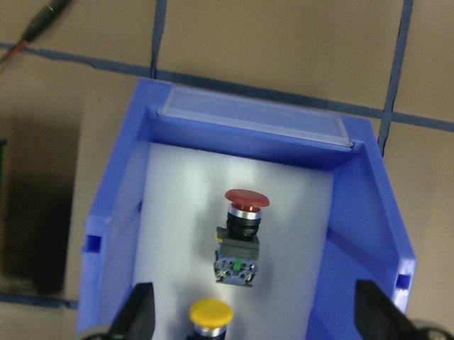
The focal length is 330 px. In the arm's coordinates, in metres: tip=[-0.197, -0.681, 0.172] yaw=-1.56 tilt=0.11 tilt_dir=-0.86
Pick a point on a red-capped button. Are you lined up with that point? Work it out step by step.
Red-capped button: pixel (245, 200)
Where the gripper would land: (231, 233)
Error right in the image ≈ 0.011 m
Error up in the image ≈ 0.029 m
Image right, in the arm's axes = (cos(yaw), sin(yaw)) = (cos(-1.56), sin(-1.56)) = (0.011, -1.000)
Image up, in the arm's axes = (-sin(yaw), cos(yaw)) = (1.000, 0.011)
Move = error right × image right + error up × image up = 0.011 × (0.011, -1.000) + 0.029 × (1.000, 0.011) = (0.029, -0.011) m
Target = tip + move = (-0.197, -0.681) + (0.029, -0.011) = (-0.168, -0.692) m
Length of the move = √(0.029² + (-0.011)²) = 0.031 m
Lined up (within 0.02 m)? 0.031 ≥ 0.02, so no
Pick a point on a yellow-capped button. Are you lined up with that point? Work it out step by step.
Yellow-capped button: pixel (208, 313)
Where the gripper would land: (231, 233)
Error right in the image ≈ -0.020 m
Error up in the image ≈ -0.070 m
Image right, in the arm's axes = (cos(yaw), sin(yaw)) = (cos(-1.56), sin(-1.56)) = (0.011, -1.000)
Image up, in the arm's axes = (-sin(yaw), cos(yaw)) = (1.000, 0.011)
Move = error right × image right + error up × image up = -0.020 × (0.011, -1.000) + (-0.070) × (1.000, 0.011) = (-0.070, 0.019) m
Target = tip + move = (-0.197, -0.681) + (-0.070, 0.019) = (-0.267, -0.662) m
Length of the move = √((-0.070)² + 0.019²) = 0.073 m
Lined up (within 0.02 m)? 0.073 ≥ 0.02, so no
